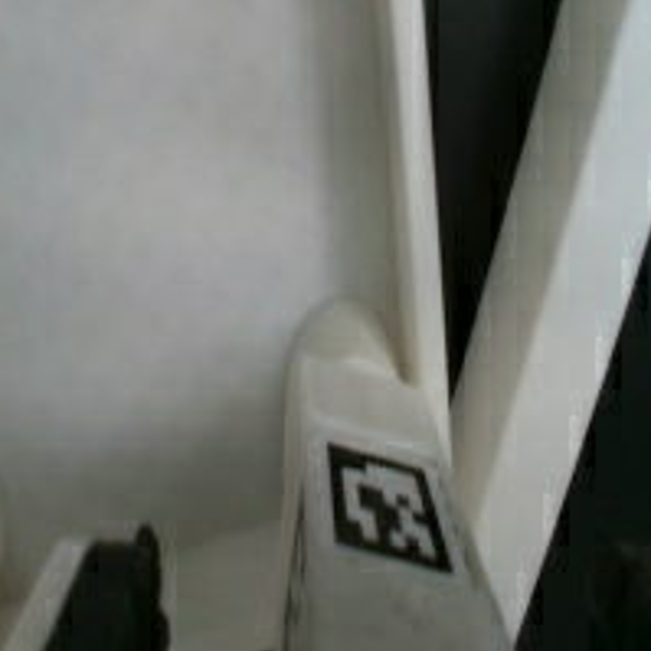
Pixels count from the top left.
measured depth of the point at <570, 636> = 7in
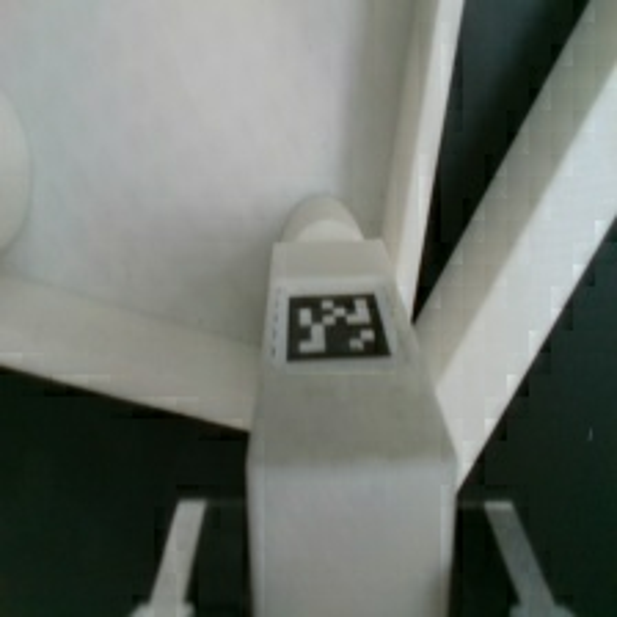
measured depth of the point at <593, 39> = 5in
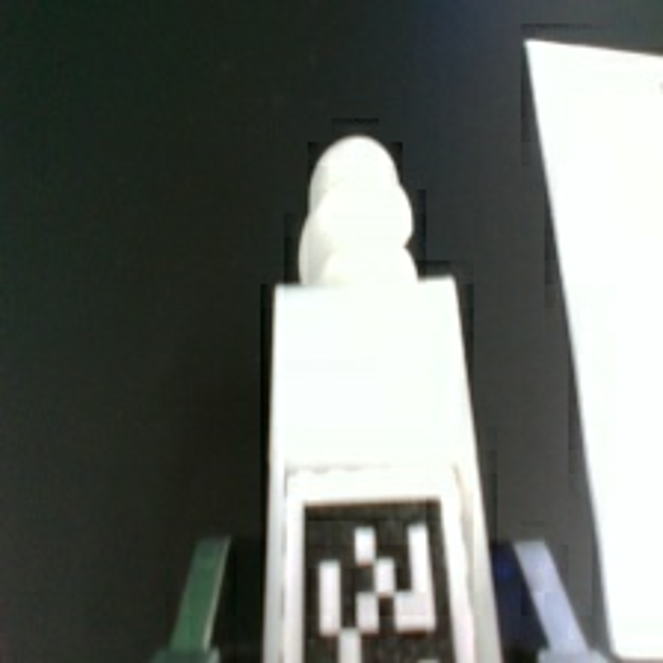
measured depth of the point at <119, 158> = 6in
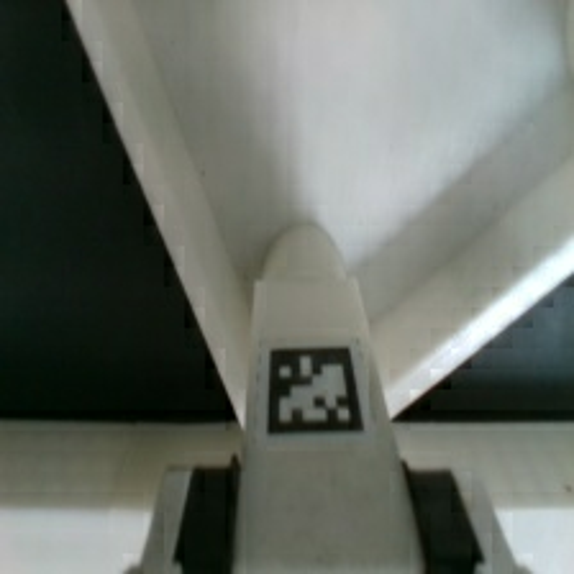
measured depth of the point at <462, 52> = 5in
